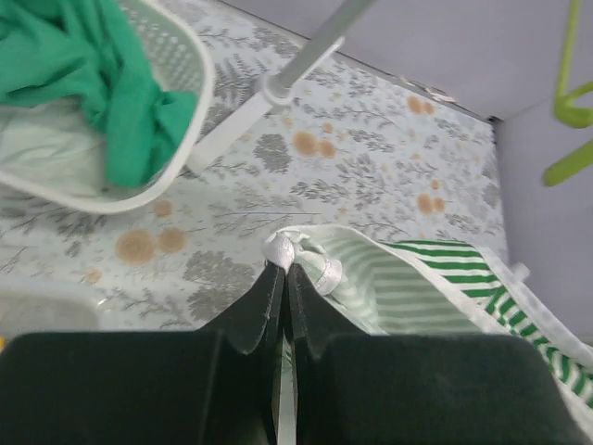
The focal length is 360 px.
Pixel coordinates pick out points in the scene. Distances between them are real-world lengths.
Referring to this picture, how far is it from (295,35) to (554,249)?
65.8 cm

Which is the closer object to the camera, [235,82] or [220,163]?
[220,163]

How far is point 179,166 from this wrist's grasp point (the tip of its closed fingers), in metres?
0.253

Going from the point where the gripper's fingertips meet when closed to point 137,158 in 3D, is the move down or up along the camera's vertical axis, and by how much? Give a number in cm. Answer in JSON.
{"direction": "up", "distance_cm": 8.7}

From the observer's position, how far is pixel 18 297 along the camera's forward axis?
274mm

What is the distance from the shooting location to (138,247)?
41.1 cm

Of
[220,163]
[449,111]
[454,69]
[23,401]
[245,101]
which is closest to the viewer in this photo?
[23,401]

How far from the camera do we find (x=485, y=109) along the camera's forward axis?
83.5 centimetres

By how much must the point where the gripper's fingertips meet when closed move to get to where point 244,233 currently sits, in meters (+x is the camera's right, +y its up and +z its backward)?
(-0.058, 0.008, -0.329)

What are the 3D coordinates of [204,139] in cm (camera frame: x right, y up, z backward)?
(-10.7, 10.8, -45.6)

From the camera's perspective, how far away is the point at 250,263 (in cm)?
47.3

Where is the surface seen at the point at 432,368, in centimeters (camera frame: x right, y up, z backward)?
(1.2, -1.2, -3.2)

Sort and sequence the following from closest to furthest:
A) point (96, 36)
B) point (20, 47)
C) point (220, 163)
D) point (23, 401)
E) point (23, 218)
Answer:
point (23, 401), point (20, 47), point (96, 36), point (23, 218), point (220, 163)

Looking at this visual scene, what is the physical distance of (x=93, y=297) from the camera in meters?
0.286

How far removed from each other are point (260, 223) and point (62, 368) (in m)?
0.462

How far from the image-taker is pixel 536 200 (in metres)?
0.777

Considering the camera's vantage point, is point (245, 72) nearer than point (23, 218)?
No

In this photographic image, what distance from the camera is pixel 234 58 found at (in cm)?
52.8

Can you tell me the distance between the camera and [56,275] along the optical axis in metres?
0.367

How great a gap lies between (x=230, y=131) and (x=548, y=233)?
2.253 feet

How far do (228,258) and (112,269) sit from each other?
0.438 feet

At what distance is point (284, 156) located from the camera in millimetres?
535

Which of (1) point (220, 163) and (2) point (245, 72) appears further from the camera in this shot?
(2) point (245, 72)

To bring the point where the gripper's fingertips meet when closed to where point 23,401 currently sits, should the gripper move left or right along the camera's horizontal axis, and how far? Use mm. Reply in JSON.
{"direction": "left", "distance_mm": 21}

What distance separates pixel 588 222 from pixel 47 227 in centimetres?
88.3

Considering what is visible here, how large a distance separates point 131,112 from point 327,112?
1.077 feet

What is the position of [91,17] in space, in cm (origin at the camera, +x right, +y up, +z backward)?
(-18.5, 19.5, -33.6)
